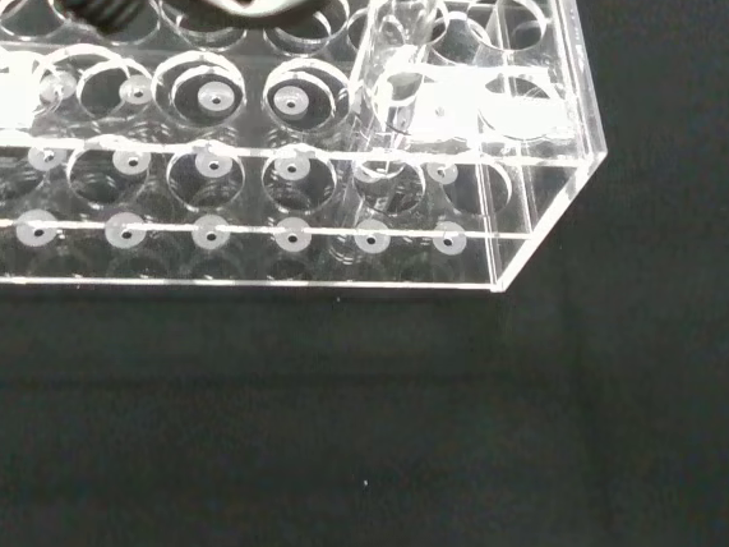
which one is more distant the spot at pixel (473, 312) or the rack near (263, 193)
The spot at pixel (473, 312)

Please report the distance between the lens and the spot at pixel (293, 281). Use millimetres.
Approximately 230 mm

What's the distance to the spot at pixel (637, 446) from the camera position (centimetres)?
Approximately 22.6 cm

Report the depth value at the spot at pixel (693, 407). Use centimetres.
Approximately 23.4 cm

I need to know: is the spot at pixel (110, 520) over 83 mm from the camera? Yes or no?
Yes

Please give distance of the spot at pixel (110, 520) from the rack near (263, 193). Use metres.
Approximately 0.091 m

